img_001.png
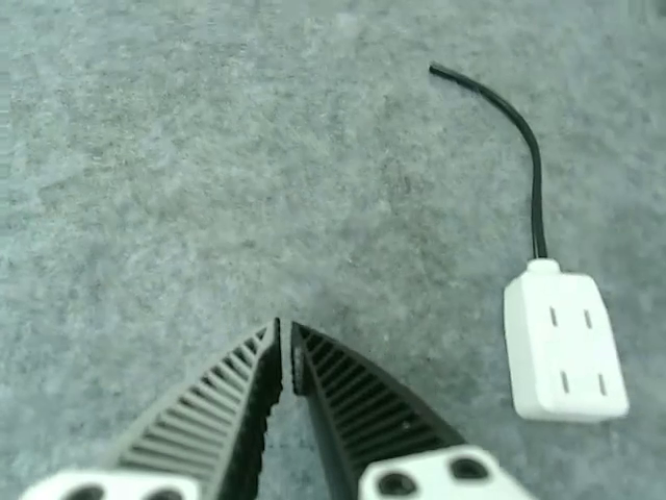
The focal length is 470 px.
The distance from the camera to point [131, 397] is 6.3 inches.
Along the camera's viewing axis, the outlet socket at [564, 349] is 5.9 inches out.
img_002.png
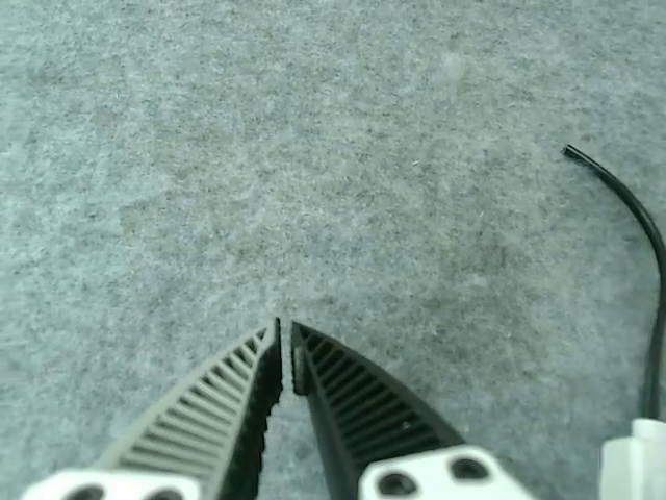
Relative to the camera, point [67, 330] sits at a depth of 6.6 inches.
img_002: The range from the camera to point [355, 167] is 8.0 inches.
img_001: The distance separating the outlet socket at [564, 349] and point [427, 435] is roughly 3.4 inches.
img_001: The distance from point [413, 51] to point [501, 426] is 7.1 inches.
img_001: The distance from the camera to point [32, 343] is 6.6 inches.
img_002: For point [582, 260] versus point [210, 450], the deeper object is point [582, 260].
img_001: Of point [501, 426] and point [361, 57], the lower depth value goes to point [501, 426].
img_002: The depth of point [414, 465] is 2.9 inches.
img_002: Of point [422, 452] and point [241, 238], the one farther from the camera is point [241, 238].
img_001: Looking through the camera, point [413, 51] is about 9.5 inches away.
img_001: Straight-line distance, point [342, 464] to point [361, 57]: 8.2 inches.
